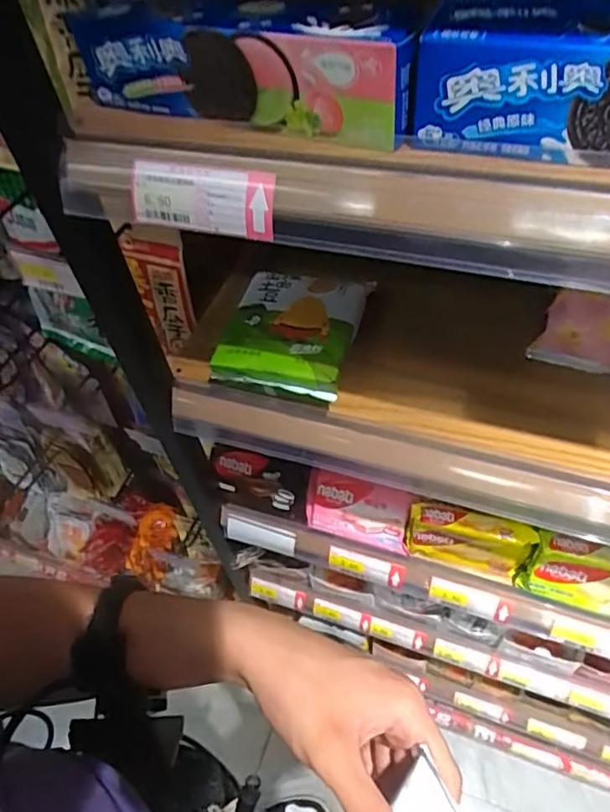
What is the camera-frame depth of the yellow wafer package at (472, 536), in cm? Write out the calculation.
Opposite edges: (407, 522), (531, 558)
True span parallel to the image plane: about 14.4 cm
Span in the image = sqrt((531 - 407)^2 + (558 - 522)^2) = 129 px
Focal length: about 570 px
Depth = focal length * true span / span in the image = 570 * 14.4 / 129 = 63.6 cm
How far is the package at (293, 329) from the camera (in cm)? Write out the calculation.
Opposite edges: (210, 379), (375, 283)
True span parallel to the image plane: about 17.7 cm
Span in the image = sqrt((375 - 210)^2 + (379 - 283)^2) = 191 px
Depth = focal length * true span / span in the image = 570 * 17.7 / 191 = 52.8 cm
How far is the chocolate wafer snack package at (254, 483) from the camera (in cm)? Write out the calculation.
Opposite edges: (211, 468), (307, 492)
True span parallel to the image plane: about 12.5 cm
Span in the image = sqrt((307 - 211)^2 + (492 - 468)^2) = 99 px
Depth = focal length * true span / span in the image = 570 * 12.5 / 99 = 72.0 cm
